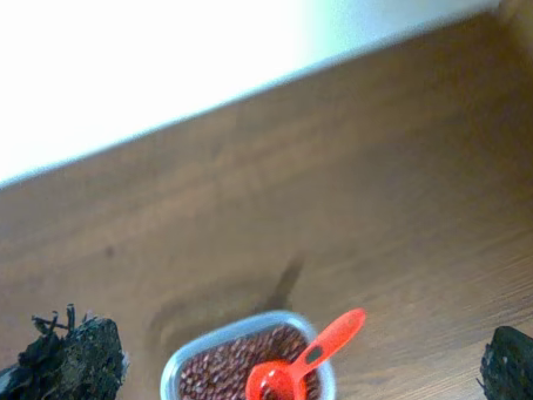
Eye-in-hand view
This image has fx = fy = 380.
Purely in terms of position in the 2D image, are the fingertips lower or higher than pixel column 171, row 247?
The fingertips are lower in the 2D image.
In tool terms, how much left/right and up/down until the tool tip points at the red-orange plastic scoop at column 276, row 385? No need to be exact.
3 centimeters to the left and 25 centimeters down in the end effector's frame.
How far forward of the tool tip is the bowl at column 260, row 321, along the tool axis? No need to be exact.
Around 22 centimeters forward.
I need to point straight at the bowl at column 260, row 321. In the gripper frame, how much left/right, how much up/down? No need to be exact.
The alignment correction needed for the bowl at column 260, row 321 in the end effector's frame is 5 centimeters to the left and 19 centimeters down.
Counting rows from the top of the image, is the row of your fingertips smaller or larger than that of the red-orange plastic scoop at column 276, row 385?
The row number is smaller for the fingertips.
